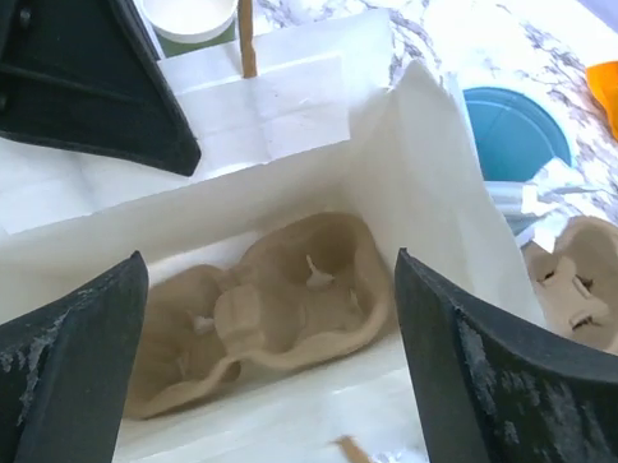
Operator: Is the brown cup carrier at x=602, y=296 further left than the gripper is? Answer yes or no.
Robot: no
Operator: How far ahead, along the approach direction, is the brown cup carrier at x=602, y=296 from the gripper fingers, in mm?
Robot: 121 mm
